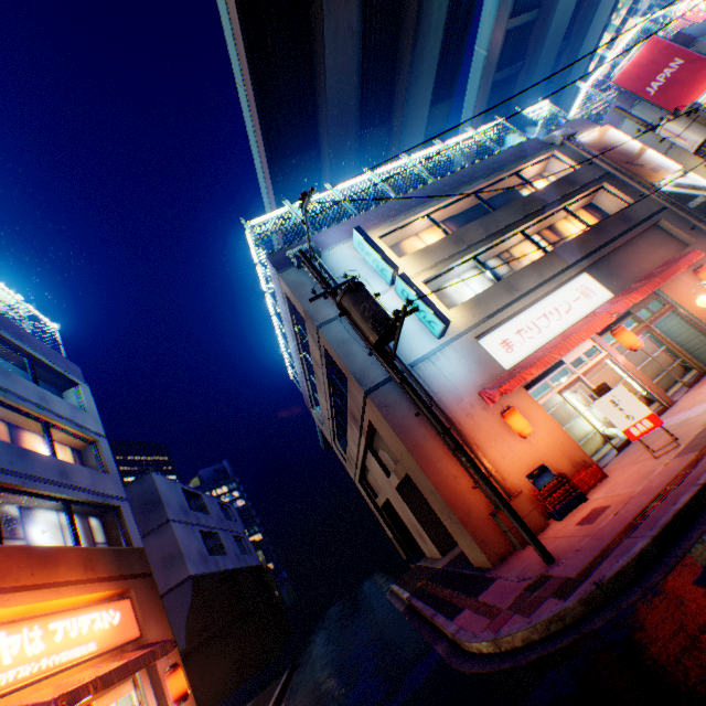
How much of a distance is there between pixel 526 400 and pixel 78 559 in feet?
45.4

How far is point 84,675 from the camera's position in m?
8.06

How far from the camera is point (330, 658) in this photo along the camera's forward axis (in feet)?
43.6

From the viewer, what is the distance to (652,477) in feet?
24.0

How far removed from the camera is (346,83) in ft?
74.2

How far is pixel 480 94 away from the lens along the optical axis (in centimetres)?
3139

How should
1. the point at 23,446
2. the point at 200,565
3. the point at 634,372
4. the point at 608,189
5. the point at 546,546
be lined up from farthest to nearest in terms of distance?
the point at 200,565 > the point at 608,189 > the point at 634,372 > the point at 23,446 > the point at 546,546

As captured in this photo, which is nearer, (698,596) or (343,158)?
(698,596)

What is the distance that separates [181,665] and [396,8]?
112ft

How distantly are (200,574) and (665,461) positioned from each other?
2031 centimetres

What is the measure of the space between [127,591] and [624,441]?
16377mm

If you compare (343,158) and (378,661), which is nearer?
(378,661)

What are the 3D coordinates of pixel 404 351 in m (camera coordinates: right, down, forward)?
(1.75, -0.06, 12.06)

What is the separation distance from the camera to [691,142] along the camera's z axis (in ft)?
43.3

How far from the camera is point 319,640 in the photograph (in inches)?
720

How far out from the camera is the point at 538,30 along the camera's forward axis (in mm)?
27906

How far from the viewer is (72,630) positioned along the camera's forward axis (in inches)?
332

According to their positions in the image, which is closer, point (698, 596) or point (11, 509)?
point (698, 596)

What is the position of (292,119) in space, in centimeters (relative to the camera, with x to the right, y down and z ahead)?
(-410, -1589, 2405)

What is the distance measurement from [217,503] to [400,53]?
36290 millimetres

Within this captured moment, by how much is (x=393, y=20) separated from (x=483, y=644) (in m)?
31.5

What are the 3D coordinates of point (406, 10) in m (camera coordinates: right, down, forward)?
(3.39, -21.70, 22.36)

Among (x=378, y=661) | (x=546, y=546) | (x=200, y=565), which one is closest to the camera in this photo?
(x=546, y=546)
